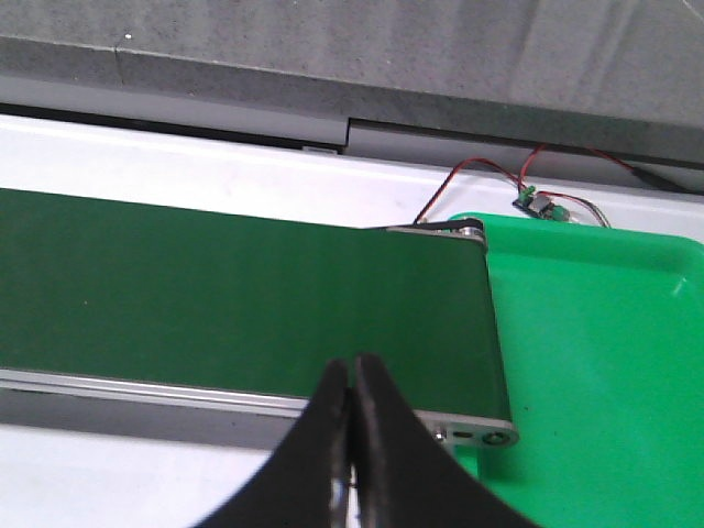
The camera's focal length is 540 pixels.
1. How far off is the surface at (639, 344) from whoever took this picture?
Roughly 44.5 centimetres.
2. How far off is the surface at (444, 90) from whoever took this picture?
Roughly 52.1 centimetres.
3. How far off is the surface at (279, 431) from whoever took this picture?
Roughly 33.8 centimetres.
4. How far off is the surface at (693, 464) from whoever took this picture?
Roughly 37.5 centimetres.
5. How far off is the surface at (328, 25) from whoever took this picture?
Roughly 58.8 centimetres.
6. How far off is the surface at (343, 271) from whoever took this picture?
Roughly 38.4 centimetres.
